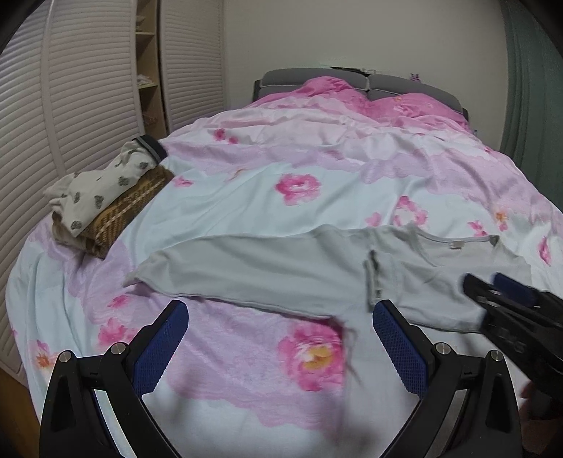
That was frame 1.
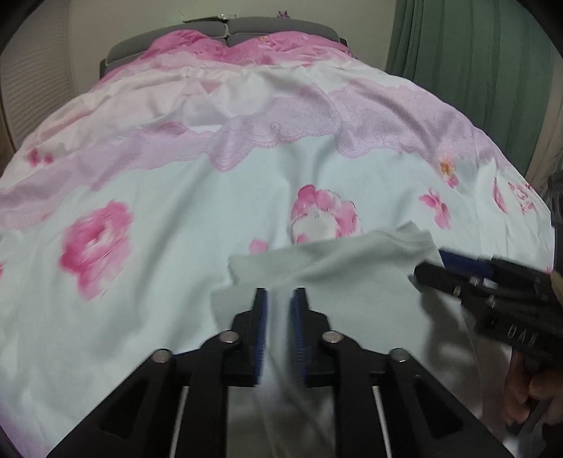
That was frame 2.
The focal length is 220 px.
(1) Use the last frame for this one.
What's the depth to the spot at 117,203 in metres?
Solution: 0.141 m
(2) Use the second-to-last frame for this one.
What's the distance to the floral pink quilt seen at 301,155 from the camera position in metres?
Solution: 0.458 m
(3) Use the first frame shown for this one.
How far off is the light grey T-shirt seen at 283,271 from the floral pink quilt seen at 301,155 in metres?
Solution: 0.297 m
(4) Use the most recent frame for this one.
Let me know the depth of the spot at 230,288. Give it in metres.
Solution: 0.139 m
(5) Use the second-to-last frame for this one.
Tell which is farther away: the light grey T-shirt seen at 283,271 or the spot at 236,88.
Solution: the spot at 236,88
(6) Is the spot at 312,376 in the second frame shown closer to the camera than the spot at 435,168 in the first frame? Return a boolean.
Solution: true
